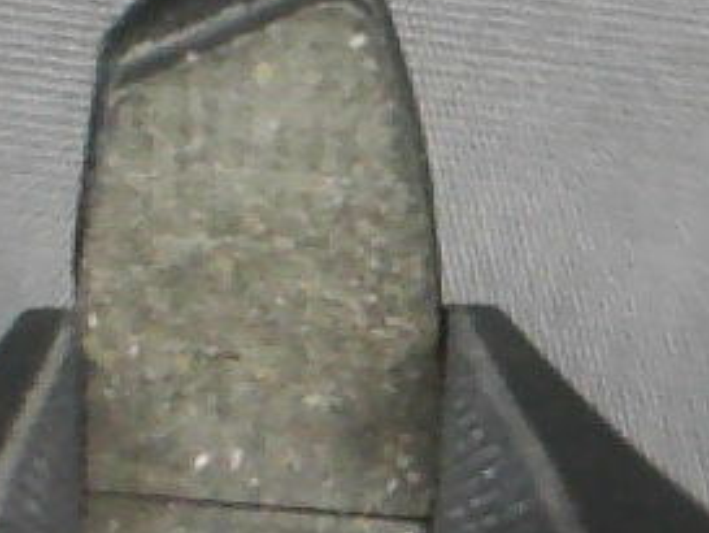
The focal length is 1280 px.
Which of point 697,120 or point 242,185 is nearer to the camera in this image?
point 242,185

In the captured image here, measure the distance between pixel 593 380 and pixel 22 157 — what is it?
0.110 m

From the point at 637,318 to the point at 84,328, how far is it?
0.468 ft

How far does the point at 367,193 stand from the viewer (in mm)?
120

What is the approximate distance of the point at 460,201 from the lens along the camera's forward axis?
235 millimetres

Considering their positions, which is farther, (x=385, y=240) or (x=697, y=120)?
(x=697, y=120)

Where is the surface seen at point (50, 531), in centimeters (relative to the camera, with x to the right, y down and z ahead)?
(-2.3, 2.0, 10.2)

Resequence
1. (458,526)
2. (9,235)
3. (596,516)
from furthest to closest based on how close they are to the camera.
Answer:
(9,235), (458,526), (596,516)

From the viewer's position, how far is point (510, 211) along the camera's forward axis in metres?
0.236

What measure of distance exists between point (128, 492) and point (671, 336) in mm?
138

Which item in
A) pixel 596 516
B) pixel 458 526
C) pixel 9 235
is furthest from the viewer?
pixel 9 235

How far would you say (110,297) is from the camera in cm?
11.8

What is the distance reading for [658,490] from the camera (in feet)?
0.299

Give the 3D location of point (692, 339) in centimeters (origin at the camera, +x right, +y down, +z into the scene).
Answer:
(5.9, 1.2, 23.7)

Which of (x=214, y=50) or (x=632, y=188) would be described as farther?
(x=632, y=188)

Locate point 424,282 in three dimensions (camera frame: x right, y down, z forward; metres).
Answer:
(0.006, 0.001, 0.121)

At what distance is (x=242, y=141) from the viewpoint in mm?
119

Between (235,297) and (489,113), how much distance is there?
12.5 centimetres

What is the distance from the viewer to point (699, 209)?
23.7 cm

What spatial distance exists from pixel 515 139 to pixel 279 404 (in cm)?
12.5

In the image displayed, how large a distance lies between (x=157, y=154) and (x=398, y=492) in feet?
0.126

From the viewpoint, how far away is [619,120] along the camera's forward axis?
0.236 m

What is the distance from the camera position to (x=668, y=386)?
23.7 centimetres
